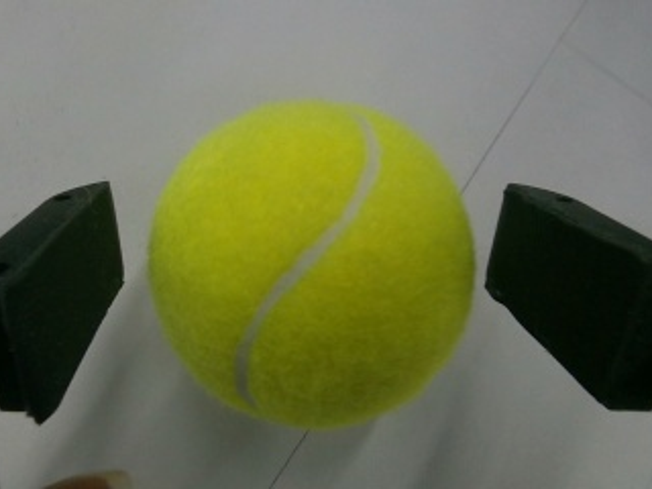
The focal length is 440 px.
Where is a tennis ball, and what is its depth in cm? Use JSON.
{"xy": [310, 263], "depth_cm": 6.4}
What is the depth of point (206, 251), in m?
0.068
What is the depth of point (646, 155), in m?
0.148
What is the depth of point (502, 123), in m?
0.144
